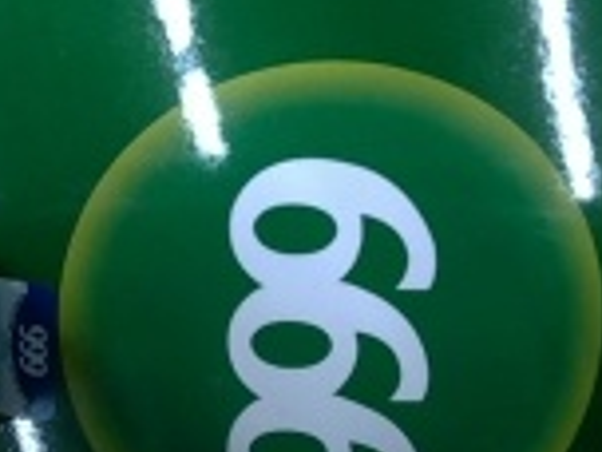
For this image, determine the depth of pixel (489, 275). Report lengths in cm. 8.5 centimetres or so.
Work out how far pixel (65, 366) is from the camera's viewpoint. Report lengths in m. Roughly 0.087 metres.
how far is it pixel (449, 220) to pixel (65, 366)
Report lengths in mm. Approximately 41 millimetres.
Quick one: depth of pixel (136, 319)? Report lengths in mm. Close to 85 millimetres.
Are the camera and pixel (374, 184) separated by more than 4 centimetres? Yes
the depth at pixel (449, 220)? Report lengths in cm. 8.4 centimetres from the camera.
